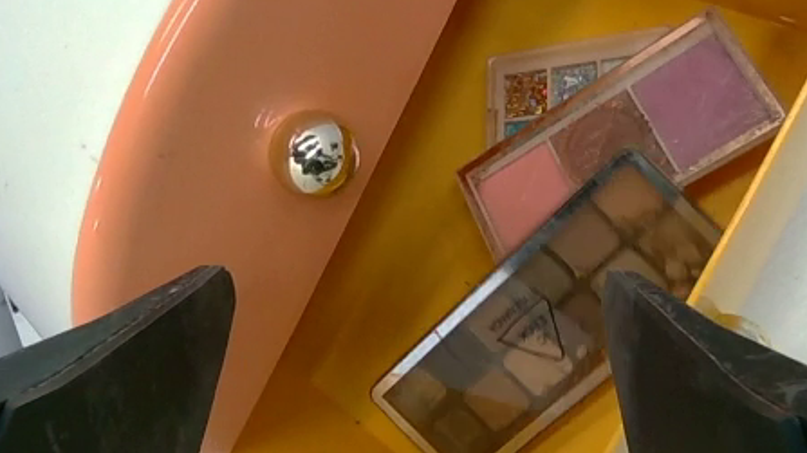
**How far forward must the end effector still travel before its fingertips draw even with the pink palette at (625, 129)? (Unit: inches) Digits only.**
3.5

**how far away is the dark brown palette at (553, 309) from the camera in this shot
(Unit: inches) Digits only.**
9.4

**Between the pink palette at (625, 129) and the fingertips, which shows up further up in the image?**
The pink palette at (625, 129).

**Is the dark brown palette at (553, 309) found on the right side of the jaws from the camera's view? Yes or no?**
Yes.

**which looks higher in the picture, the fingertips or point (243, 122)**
Point (243, 122).

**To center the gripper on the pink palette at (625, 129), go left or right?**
right

